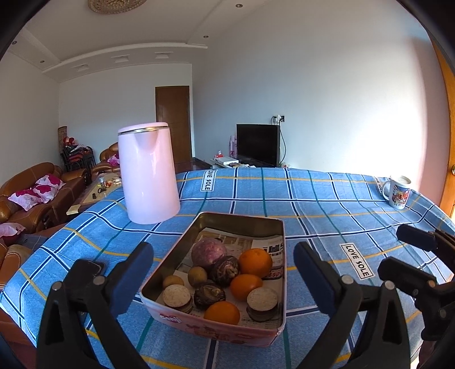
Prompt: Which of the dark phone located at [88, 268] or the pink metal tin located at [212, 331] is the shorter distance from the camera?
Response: It's the pink metal tin.

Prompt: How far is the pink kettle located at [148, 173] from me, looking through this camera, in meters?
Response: I'd estimate 0.330 meters.

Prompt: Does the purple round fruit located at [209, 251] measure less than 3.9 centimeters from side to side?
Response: No.

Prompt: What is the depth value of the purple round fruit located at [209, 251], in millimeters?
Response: It's roughly 218 millimeters from the lens.

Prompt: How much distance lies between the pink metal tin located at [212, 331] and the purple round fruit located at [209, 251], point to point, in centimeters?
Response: 10.7 centimeters

